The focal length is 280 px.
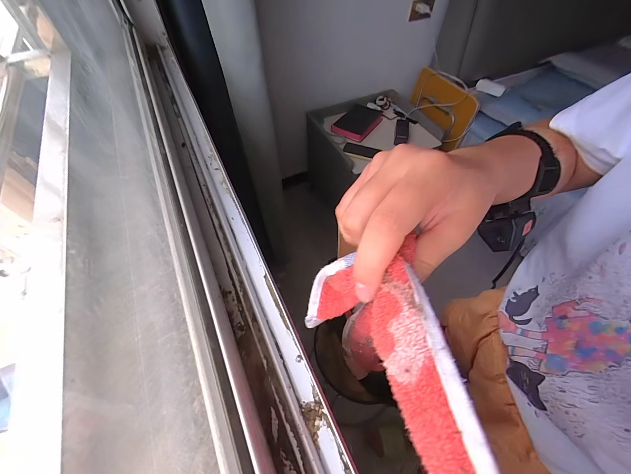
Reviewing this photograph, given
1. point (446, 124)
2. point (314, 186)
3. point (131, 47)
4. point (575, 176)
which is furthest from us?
point (314, 186)

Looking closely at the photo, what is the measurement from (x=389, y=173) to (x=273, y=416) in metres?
0.187

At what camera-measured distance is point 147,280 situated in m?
0.272

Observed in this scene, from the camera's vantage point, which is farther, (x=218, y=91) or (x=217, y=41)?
(x=218, y=91)

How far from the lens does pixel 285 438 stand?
0.198m

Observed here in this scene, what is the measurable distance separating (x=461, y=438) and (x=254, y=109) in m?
0.782

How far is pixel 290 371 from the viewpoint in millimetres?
220

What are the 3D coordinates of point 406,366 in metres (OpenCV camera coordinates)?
(0.037, 0.053, 0.116)

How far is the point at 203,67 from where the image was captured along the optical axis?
2.090 feet

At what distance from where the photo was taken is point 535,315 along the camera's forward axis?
325 millimetres

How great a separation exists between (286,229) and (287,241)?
0.058 metres

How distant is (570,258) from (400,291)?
0.285 metres

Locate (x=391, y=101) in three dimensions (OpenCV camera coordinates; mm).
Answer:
(356, -633, 1322)

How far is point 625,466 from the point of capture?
19.7 centimetres

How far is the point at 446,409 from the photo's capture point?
0.103m

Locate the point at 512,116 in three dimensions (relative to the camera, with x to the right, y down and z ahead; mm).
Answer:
(872, -534, 1252)

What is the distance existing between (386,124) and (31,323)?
1.311 m

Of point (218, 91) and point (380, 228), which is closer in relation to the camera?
point (380, 228)

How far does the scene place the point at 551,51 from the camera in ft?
4.548

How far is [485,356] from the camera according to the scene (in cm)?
39.5

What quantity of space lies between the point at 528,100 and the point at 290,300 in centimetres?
140.3

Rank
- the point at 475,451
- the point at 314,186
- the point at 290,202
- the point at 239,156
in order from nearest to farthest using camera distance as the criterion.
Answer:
the point at 475,451, the point at 239,156, the point at 290,202, the point at 314,186

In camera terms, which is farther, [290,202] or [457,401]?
[290,202]
